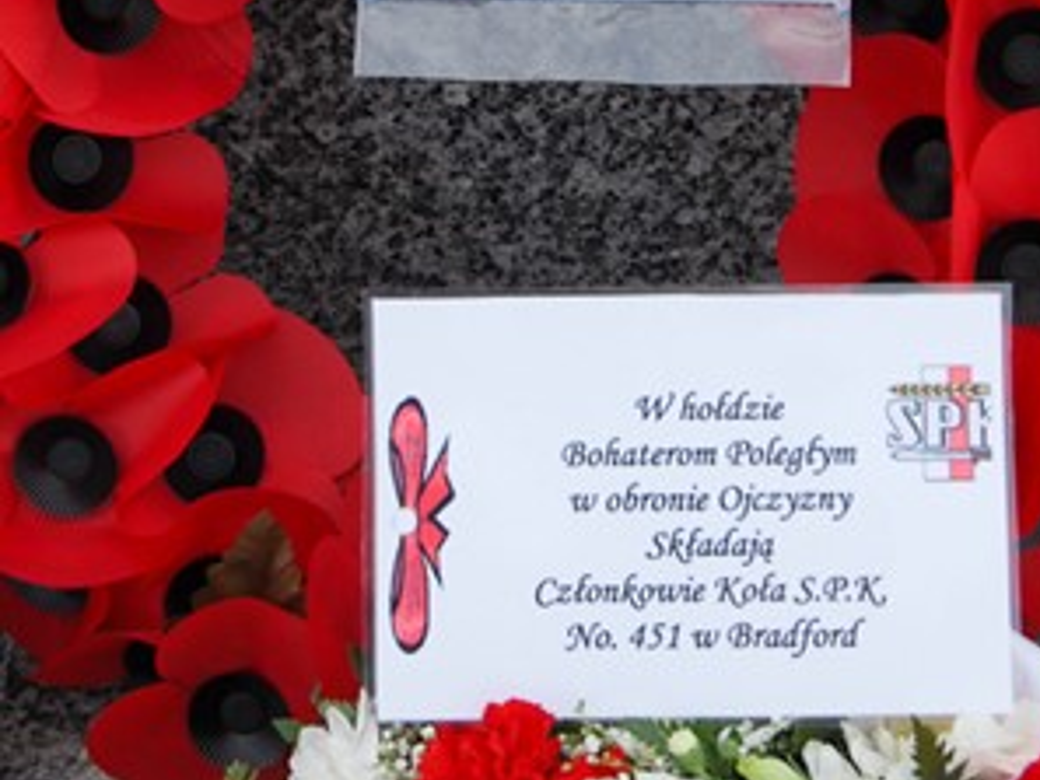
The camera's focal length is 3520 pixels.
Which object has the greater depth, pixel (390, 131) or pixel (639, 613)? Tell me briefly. Looks like pixel (390, 131).
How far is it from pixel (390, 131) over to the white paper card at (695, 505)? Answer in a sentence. That's roughly 0.347 meters.
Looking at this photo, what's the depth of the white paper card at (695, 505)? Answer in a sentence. The camera is 1.043 meters from the white paper card at (695, 505).
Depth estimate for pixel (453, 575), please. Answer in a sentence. The depth is 1.040 meters.
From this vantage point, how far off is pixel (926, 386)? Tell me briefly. Somewhere near 1.050 meters.
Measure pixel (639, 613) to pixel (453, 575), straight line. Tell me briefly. About 0.056 meters, straight-line.
